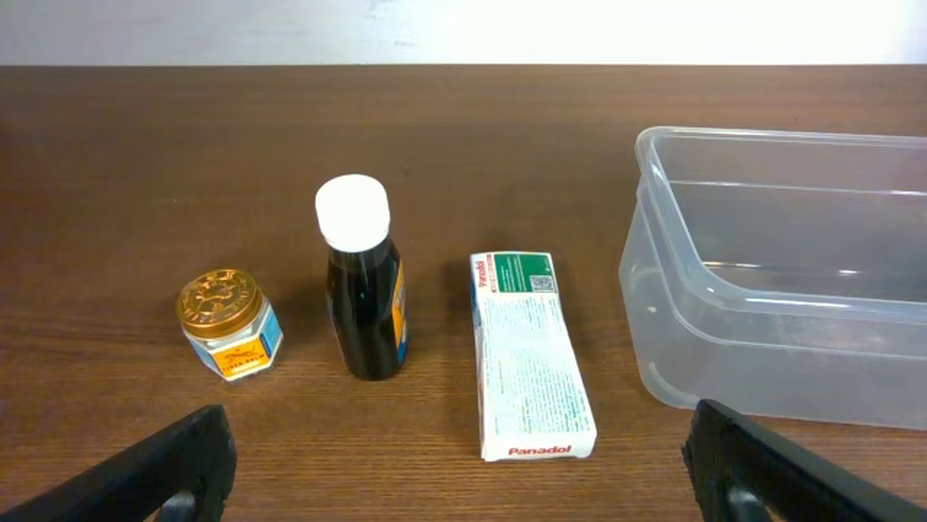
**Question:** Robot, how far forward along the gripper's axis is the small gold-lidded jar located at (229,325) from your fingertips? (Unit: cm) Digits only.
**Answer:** 12.1

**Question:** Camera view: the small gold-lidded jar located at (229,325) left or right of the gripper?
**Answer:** left

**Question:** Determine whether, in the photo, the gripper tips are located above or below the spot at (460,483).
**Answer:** Above

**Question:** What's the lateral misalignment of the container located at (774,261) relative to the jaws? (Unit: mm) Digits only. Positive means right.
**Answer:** 214

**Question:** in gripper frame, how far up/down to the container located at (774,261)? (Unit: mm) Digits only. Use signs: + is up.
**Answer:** -70

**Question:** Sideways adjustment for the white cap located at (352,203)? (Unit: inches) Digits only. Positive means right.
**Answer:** -1.8

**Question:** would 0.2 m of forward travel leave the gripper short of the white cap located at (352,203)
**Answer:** Nope

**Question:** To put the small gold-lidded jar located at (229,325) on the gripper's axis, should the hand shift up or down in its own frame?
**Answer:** down

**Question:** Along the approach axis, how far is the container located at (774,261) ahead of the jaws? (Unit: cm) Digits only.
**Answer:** 22.1

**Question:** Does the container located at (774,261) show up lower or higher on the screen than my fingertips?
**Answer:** Higher

